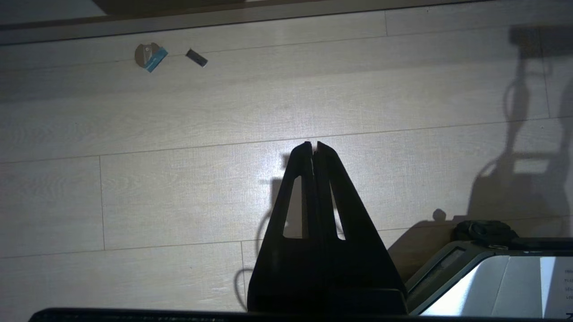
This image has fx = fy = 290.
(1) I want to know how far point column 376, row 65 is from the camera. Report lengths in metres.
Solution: 0.598
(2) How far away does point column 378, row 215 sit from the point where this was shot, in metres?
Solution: 0.588
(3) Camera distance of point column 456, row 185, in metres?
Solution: 0.584
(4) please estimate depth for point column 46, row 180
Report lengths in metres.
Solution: 0.613
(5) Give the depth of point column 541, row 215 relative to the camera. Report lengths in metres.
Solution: 0.576
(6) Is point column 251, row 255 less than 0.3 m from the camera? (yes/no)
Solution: No.
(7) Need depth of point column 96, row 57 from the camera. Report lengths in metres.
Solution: 0.616
